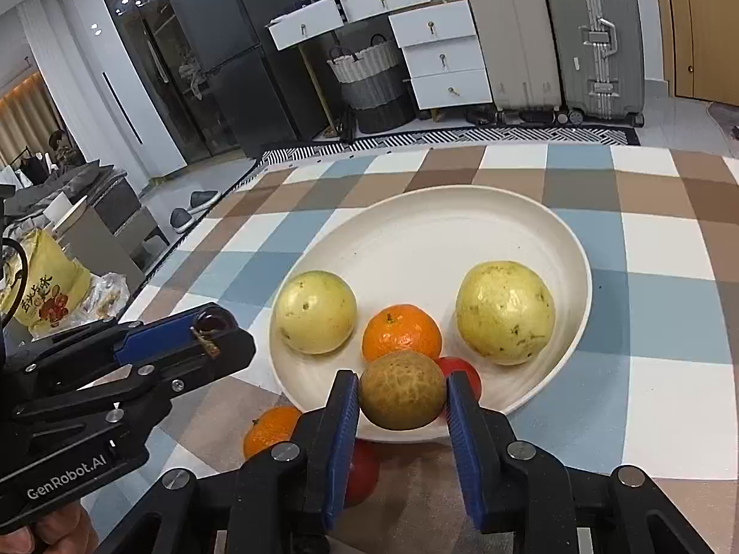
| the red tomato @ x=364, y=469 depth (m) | 0.168 |
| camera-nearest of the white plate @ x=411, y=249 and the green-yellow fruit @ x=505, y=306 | green-yellow fruit |
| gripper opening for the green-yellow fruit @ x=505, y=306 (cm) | 5.2 |
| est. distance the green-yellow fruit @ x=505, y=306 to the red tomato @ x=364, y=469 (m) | 0.106 |
